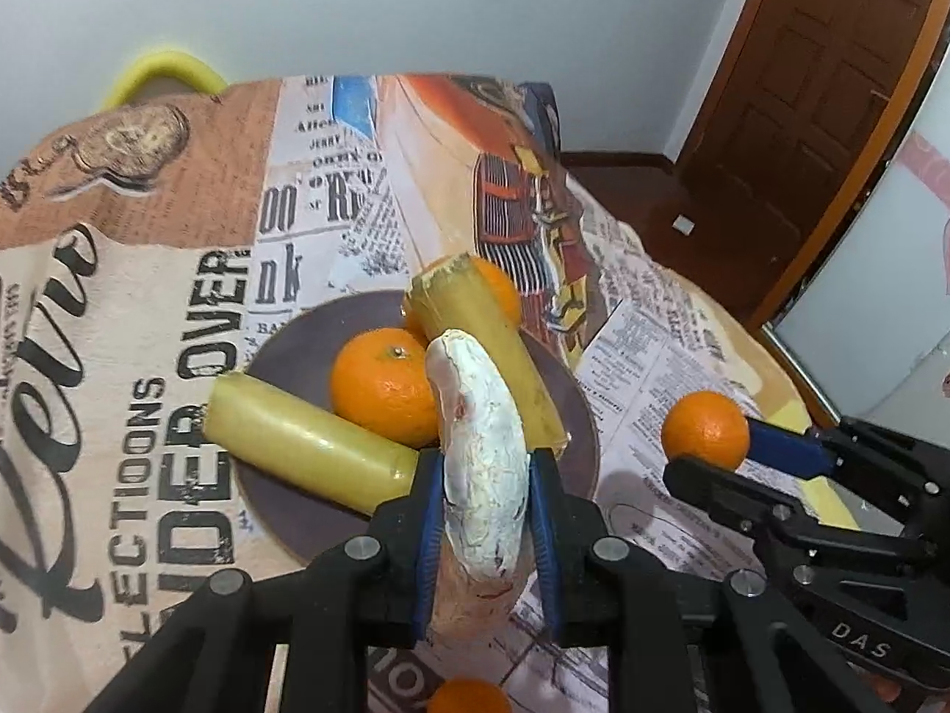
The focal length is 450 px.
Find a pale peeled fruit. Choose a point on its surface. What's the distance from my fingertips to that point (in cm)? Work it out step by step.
Where the fingertips would meet: pixel (489, 465), depth ≈ 13.1 cm
Pale peeled fruit: pixel (486, 555), depth ≈ 10.0 cm
Ahead = object depth - fingertip depth = 10.0 - 13.1 = -3.1 cm
Right of the fingertips ≈ -0.1 cm
Down from the fingertips ≈ 1.5 cm
Total distance = √(ahead² + right² + down²) = √((-3.1)² + (-0.1)² + 1.5²) = 3.4 cm
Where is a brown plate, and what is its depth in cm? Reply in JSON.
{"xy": [294, 359], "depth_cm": 23.7}
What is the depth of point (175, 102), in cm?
35.1
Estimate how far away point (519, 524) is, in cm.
10.4
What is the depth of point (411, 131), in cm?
40.8
